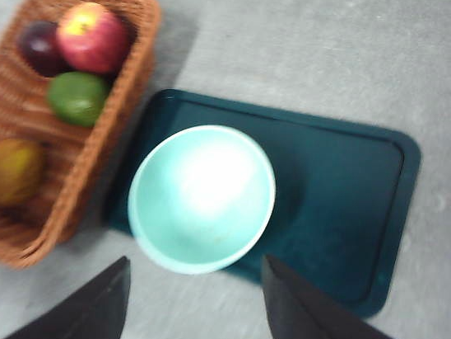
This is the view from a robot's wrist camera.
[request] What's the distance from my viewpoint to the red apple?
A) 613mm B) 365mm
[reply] B
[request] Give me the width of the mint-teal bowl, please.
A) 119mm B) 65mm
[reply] A
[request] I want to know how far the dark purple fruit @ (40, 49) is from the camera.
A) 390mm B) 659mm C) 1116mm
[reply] A
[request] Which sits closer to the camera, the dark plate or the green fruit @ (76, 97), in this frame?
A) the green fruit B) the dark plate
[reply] B
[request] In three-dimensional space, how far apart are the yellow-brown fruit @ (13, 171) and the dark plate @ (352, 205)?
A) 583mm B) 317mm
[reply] B
